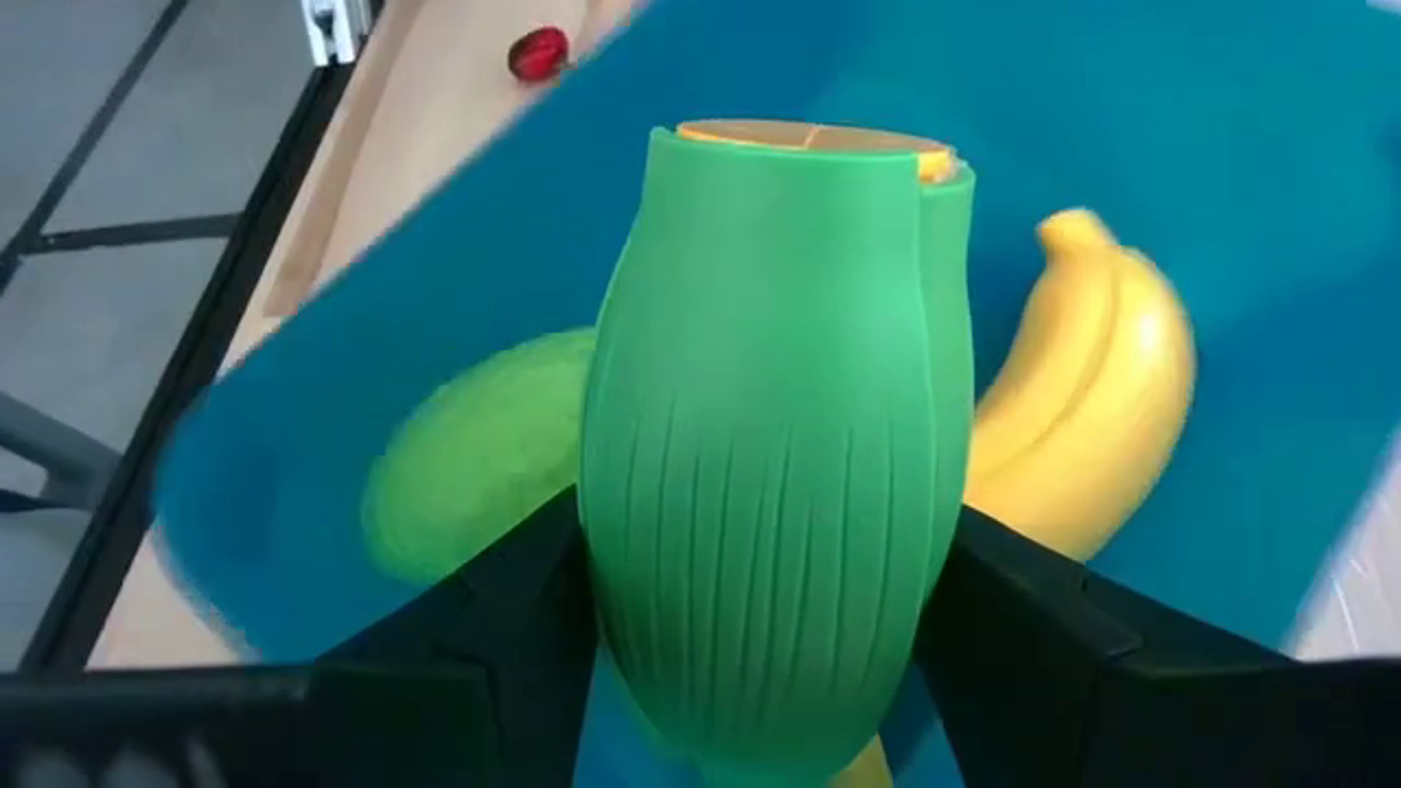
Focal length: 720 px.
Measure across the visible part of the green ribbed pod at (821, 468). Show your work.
Physical size ≈ 4.1 cm
Edges: (583, 447), (962, 481)
Size in pixels = √((962 − 583)² + (481 − 447)²) = 381 px
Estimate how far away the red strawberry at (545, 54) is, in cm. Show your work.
Physical size ≈ 2.1 cm
Edges: (508, 54), (568, 54)
Size in pixels = 568 − 508 = 60 px
Distance from the camera = focal length × physical size ÷ size in pixels = 720 × 2.1 ÷ 60 = 25.2 cm
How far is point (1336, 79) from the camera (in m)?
0.12
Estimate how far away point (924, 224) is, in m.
0.07
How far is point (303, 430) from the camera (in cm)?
11.5
